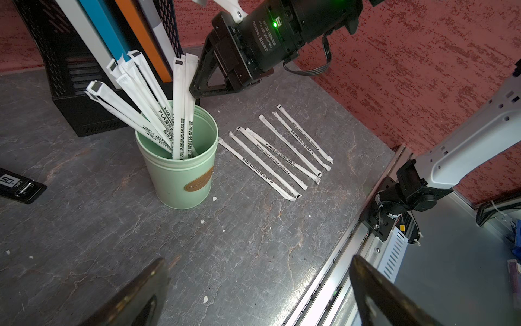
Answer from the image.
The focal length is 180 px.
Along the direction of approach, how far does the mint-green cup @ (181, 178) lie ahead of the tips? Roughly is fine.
approximately 16cm
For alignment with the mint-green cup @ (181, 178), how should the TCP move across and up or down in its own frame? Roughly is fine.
left 11cm; down 5cm
